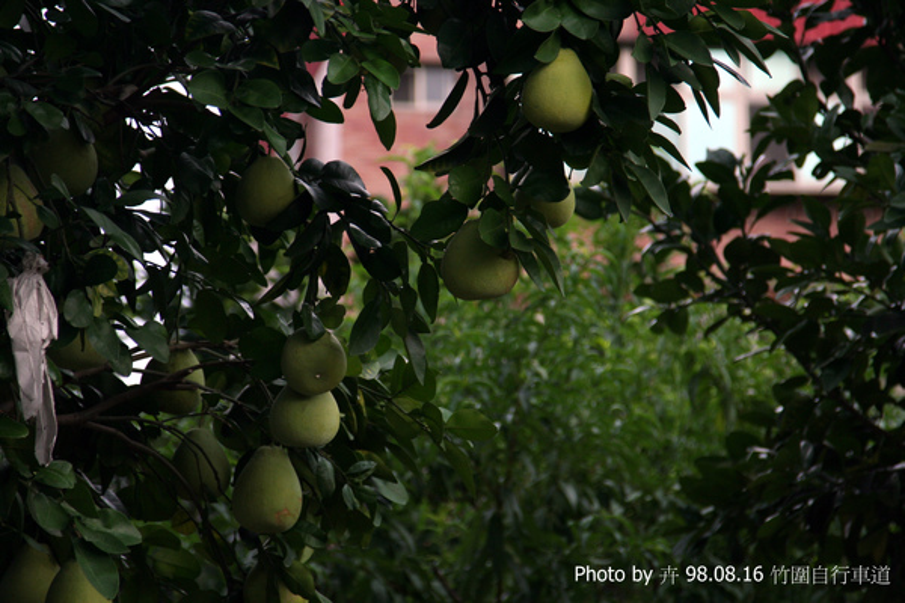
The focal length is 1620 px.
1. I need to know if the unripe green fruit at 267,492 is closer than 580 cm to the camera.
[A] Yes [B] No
A
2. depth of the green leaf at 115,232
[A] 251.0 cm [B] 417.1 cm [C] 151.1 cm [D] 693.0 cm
A
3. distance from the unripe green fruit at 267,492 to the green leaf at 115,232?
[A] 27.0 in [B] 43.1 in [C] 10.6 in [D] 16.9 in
A
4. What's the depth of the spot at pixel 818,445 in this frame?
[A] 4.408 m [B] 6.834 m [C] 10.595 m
A
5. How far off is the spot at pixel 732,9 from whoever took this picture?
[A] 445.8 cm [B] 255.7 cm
B
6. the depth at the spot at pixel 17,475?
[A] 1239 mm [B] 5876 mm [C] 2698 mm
C
